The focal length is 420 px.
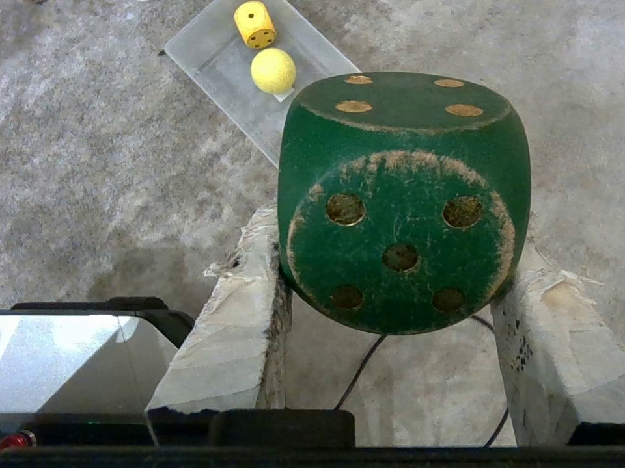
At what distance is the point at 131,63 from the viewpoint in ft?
2.36

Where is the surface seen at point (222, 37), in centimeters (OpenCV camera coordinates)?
(-14.7, -32.0, 69.0)

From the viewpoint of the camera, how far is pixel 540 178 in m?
0.62

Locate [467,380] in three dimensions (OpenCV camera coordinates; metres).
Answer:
(0.229, 0.218, 0.594)

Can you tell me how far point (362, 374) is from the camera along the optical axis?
0.61m

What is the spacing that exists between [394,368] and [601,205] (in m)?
0.41

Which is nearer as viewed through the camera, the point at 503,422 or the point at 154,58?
the point at 503,422

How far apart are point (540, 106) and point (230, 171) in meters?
0.50

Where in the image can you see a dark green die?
(403, 201)

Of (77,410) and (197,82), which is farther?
(197,82)

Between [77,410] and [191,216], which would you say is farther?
[191,216]

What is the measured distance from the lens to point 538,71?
0.63 meters

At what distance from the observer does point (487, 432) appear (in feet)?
1.92

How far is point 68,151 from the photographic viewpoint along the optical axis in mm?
718

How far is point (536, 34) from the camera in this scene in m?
0.64

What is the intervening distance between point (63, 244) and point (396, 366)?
22.15 inches

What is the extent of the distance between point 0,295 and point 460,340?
0.73 metres

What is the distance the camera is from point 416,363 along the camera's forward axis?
605mm
